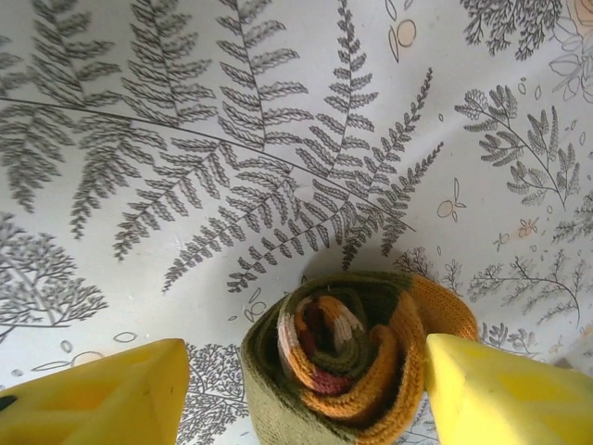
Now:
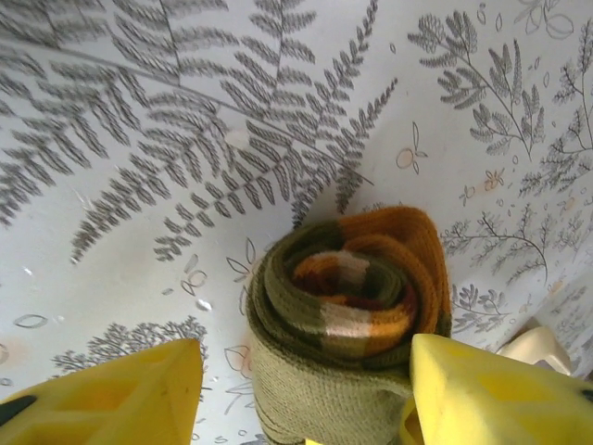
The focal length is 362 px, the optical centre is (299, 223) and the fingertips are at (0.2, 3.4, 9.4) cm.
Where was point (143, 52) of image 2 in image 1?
[239, 128]
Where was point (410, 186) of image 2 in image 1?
[448, 233]
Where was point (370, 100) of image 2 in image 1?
[418, 160]
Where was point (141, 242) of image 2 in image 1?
[217, 276]
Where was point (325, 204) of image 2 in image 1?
[372, 247]
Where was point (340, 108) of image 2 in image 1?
[392, 167]
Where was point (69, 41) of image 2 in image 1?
[186, 122]
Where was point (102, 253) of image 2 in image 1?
[186, 284]
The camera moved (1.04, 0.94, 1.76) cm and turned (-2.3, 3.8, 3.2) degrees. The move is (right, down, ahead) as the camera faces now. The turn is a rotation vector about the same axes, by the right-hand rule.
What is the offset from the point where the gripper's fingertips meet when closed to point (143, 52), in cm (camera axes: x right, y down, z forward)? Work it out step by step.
Match in image 1: (239, 128)
Lens distortion: small
Without the rotation = (239, 128) rotated by (2.3, -3.8, -3.2) degrees = (207, 115)
Disparity in x = 207 - 143 = 64 px
Pixels from centre = 207 - 299 = -92 px
Depth = (focal length * move right - pixels from centre * move ahead) / disparity = (362 * 1.04 - (-92) * 1.76) / 64 = (376.48 - (-161.92)) / 64 = 538.4 / 64 = 8.4 cm
Right of the camera = (x - centre x) * depth / focal length = (143 - 299) * 8.4 / 362 = -3.6 cm
Down from the camera = (y - centre y) * depth / focal length = (52 - 223) * 8.4 / 362 = -4.0 cm
Offset = (right, down, depth) - fingertips = (-3.6, -4.0, 8.4) - (0.2, 3.4, 9.4) = (-3.8, -7.4, -1.0) cm
If I closed now, would that point be between the fingertips? no
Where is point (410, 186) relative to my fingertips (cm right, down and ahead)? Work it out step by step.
Match in image 1: (448, 233)
Lens distortion: small
Without the rotation = (448, 233) rotated by (2.3, -3.8, -3.2) degrees = (421, 211)
Disparity in y = 211 - 186 = 25 px
Pixels from centre = 211 - 223 = -12 px
Depth = (focal length * move down - pixels from centre * move ahead) / disparity = (362 * 0.94 - (-12) * 1.76) / 25 = (340.28 - (-21.12)) / 25 = 361.4 / 25 = 14.5 cm
Right of the camera = (x - centre x) * depth / focal length = (410 - 299) * 14.5 / 362 = 4.4 cm
Down from the camera = (y - centre y) * depth / focal length = (186 - 223) * 14.5 / 362 = -1.5 cm
Offset = (right, down, depth) - fingertips = (4.4, -1.5, 14.5) - (0.2, 3.4, 9.4) = (4.2, -4.9, 5.1) cm
If I closed now, would that point be between the fingertips? no
